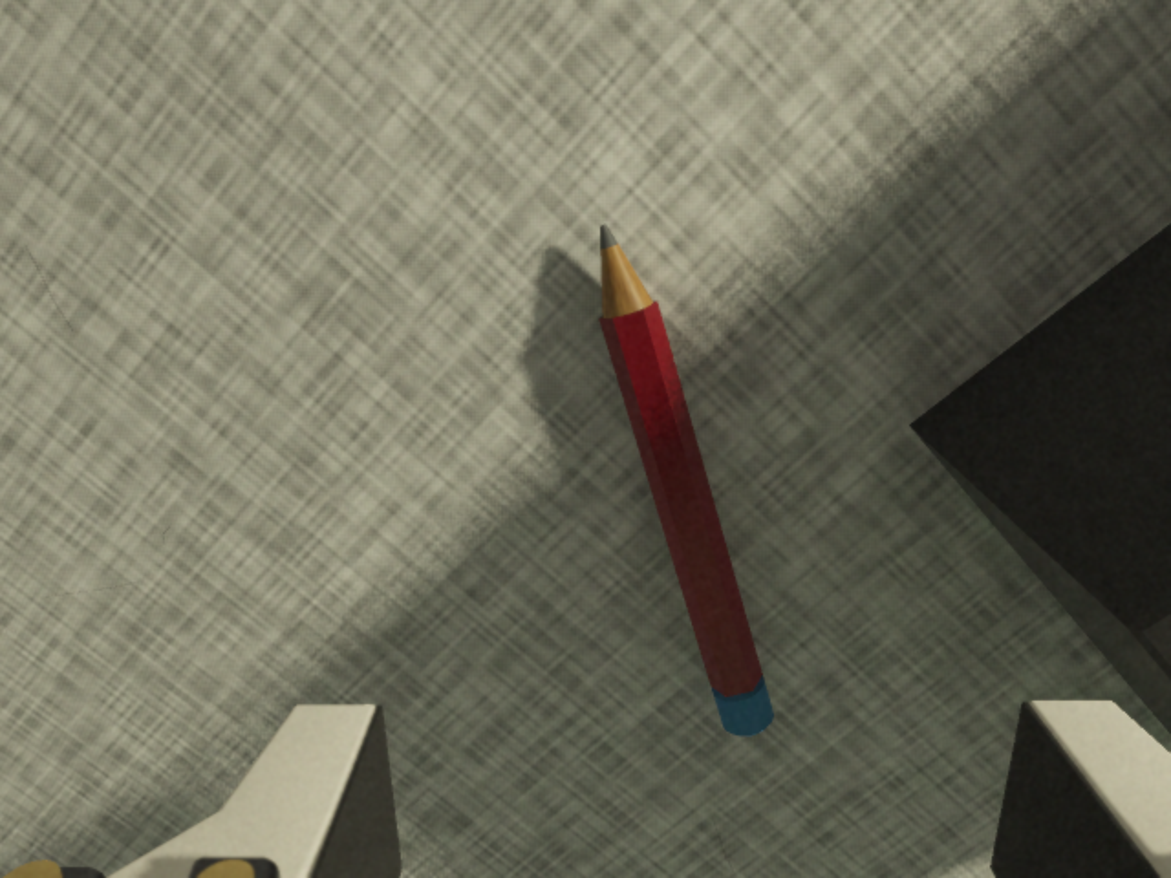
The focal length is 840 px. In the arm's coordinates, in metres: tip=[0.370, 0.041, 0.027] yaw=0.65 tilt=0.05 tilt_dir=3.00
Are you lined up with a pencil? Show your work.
Pencil: pixel (681, 491)
Spot straight below the gripper: (668, 539)
Offset right in the image ≈ 0.002 m
Offset up in the image ≈ 0.011 m
Image right, in the arm's axes = (cos(yaw), sin(yaw)) = (cos(0.65), sin(0.65)) = (0.796, 0.605)
Image up, in the arm's axes = (-sin(yaw), cos(yaw)) = (-0.605, 0.796)
Move = offset right × image right + offset up × image up = 0.002 × (0.796, 0.605) + 0.011 × (-0.605, 0.796) = (-0.005, 0.010) m
Target = tip + move = (0.370, 0.041) + (-0.005, 0.010) = (0.365, 0.051) m
Distance to move = √((-0.005)² + 0.010²) = 0.011 m
Lined up (within 0.02 m)? 0.011 < 0.02, so yes
